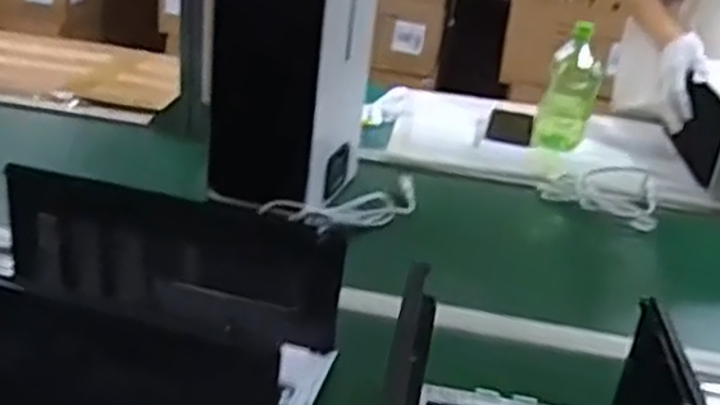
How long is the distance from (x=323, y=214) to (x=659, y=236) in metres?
0.63

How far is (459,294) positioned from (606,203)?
0.984 feet

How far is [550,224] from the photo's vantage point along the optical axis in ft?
4.43

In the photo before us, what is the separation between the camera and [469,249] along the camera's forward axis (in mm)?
1300

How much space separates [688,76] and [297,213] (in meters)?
0.69

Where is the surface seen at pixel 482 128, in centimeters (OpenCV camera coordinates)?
(20.6, -12.3, 144.4)

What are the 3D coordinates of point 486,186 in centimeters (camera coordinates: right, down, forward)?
(18.5, -2.3, 124.7)

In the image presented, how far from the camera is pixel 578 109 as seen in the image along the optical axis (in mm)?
1361

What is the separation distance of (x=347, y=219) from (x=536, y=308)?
0.53m

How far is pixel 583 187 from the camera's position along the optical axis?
1.18m

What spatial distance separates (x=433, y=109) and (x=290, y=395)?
2.712 ft

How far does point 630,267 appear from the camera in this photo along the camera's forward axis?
4.643ft

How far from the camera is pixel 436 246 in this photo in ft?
4.14

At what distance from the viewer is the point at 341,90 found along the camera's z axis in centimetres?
106.1

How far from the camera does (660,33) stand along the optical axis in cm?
153.0

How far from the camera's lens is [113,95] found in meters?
1.49

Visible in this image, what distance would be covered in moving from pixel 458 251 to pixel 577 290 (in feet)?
0.94

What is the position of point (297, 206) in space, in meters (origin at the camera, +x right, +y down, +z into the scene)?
(-0.076, 0.006, 1.032)
